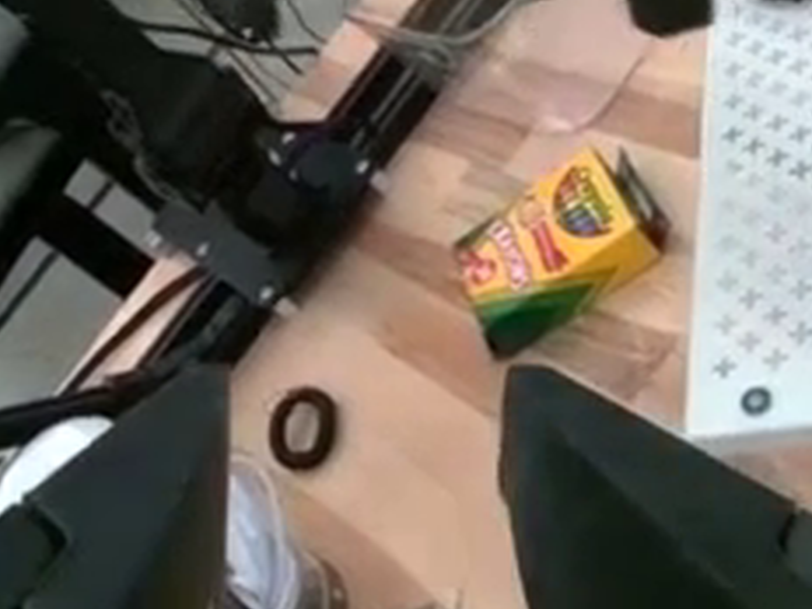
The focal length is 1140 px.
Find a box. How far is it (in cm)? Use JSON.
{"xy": [575, 239], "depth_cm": 59.4}
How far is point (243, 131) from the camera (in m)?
0.756
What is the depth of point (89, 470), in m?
0.080
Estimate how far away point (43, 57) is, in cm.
113.2
